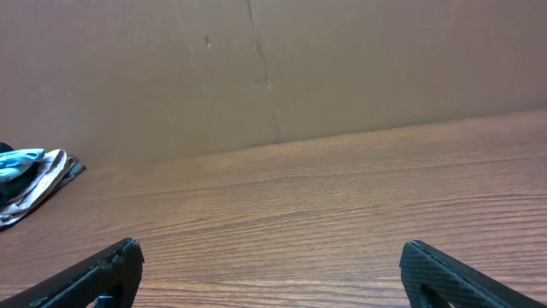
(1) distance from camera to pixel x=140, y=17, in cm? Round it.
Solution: 56
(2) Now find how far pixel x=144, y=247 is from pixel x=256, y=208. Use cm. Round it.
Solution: 18
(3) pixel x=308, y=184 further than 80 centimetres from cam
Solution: No.
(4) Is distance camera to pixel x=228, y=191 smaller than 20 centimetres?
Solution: No.
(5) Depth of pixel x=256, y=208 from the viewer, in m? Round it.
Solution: 0.44
